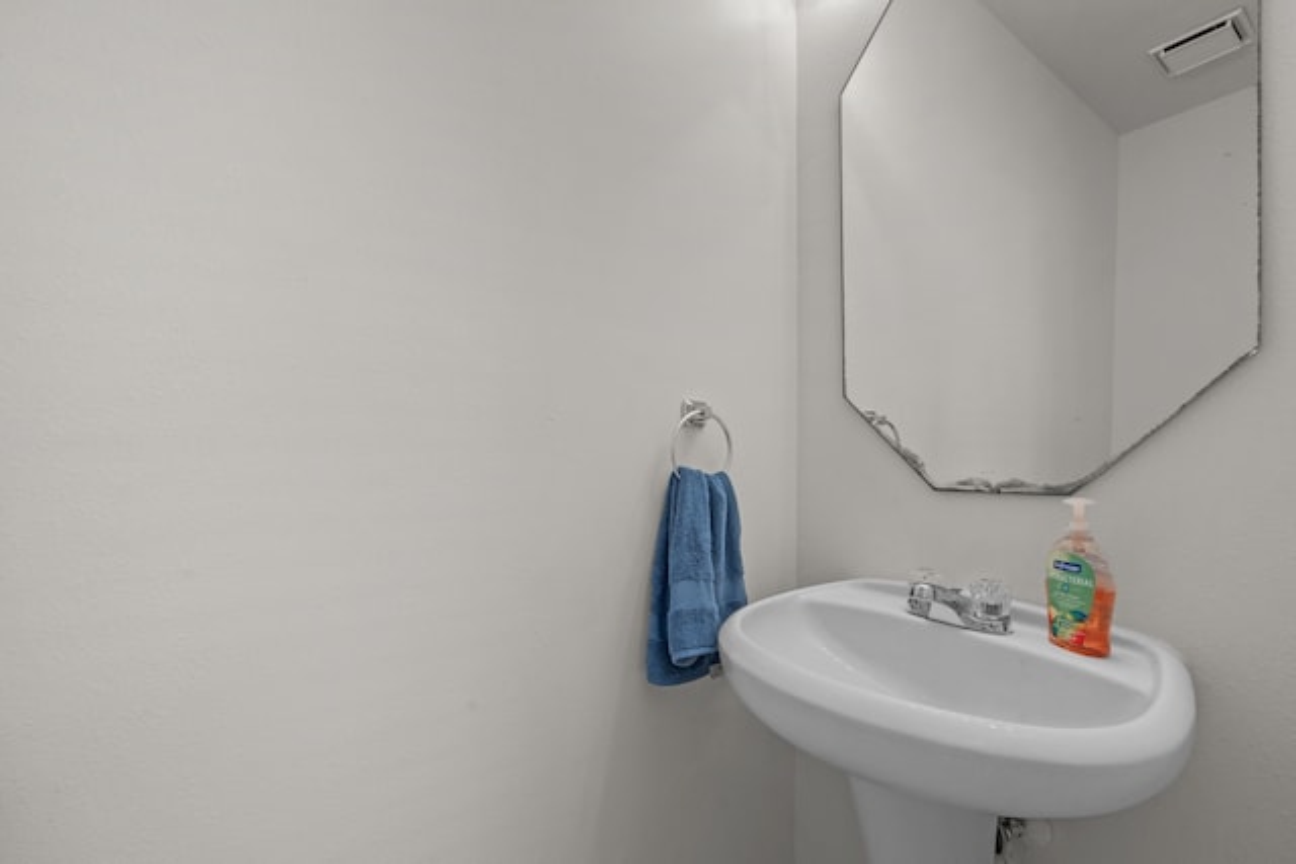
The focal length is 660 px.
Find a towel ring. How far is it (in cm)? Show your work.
Location: (697, 421)
Opposite edges: (677, 476), (699, 399)
Apparent size = √((699 − 677)² + (476 − 399)²) = 80 px
Physical size ≈ 12.9 cm
Depth = focal length × physical size / apparent size = 660 × 12.9 / 80 = 106.4 cm
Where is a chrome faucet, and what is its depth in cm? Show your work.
Location: (964, 601)
Opposite edges: (910, 589), (1011, 614)
Apparent size = √((1011 − 910)² + (614 − 589)²) = 104 px
Physical size ≈ 14.5 cm
Depth = focal length × physical size / apparent size = 660 × 14.5 / 104 = 92.0 cm
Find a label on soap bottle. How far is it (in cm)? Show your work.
Location: (1070, 595)
Opposite edges: (1070, 553), (1070, 642)
Apparent size = 642 − 553 = 89 px
Physical size ≈ 11.2 cm
Depth = focal length × physical size / apparent size = 660 × 11.2 / 89 = 83.1 cm
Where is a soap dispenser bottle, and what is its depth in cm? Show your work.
Location: (1080, 589)
Opposite edges: (1074, 498), (1084, 652)
Apparent size = √((1084 − 1074)² + (652 − 498)²) = 154 px
Physical size ≈ 19.2 cm
Depth = focal length × physical size / apparent size = 660 × 19.2 / 154 = 82.3 cm
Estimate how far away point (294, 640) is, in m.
0.71
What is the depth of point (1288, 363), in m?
0.74
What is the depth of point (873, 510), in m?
1.13
